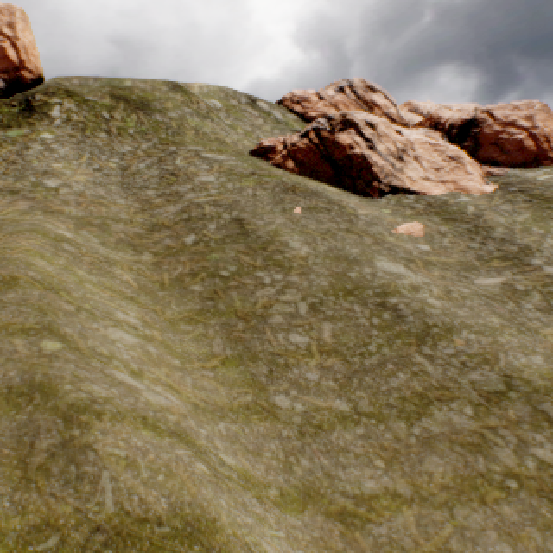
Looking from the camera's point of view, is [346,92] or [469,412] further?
[346,92]

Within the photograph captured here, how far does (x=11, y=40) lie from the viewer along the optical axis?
1969 inches

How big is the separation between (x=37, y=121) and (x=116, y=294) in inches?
1125

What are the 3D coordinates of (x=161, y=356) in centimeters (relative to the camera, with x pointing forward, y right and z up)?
(1943, -402, -273)

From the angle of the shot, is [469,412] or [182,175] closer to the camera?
[469,412]

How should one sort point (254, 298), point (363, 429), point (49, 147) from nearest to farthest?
point (363, 429), point (254, 298), point (49, 147)

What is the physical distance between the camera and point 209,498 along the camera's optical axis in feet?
42.7

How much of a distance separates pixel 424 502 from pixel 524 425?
5023 millimetres

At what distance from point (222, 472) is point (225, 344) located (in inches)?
303

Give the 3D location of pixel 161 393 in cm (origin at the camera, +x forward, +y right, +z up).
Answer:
(1689, -347, -345)

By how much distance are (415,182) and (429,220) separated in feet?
22.1

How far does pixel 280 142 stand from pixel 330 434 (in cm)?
3027

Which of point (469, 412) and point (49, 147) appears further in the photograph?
point (49, 147)

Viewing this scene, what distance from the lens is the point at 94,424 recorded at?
13.5 m

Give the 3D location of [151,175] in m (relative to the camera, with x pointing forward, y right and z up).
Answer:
(39.29, -9.06, 7.39)

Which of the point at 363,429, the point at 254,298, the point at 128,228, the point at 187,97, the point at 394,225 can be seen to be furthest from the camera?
the point at 187,97

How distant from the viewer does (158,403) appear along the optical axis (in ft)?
52.4

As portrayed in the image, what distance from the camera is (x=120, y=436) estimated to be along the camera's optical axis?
44.2 feet

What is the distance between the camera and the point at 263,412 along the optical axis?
18.4m

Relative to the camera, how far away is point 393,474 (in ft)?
55.5

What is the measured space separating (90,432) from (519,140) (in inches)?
1621

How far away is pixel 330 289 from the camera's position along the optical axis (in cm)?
2539

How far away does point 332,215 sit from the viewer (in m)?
33.6
